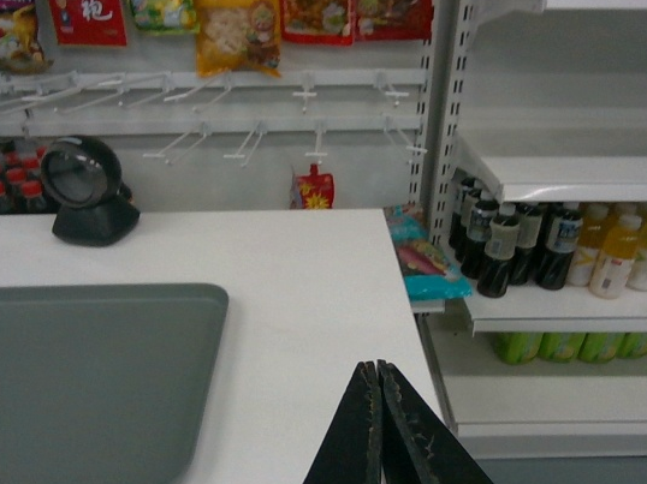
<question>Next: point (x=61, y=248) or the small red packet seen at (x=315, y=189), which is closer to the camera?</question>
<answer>Point (x=61, y=248).</answer>
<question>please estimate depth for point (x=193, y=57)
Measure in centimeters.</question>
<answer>Approx. 102.2 cm.</answer>
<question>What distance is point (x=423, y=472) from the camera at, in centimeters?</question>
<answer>Approx. 6.7 cm.</answer>
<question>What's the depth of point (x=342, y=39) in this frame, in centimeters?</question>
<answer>Approx. 99.1 cm.</answer>
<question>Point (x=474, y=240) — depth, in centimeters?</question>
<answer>Approx. 104.9 cm.</answer>
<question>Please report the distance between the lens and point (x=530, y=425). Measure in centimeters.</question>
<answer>Approx. 104.6 cm.</answer>
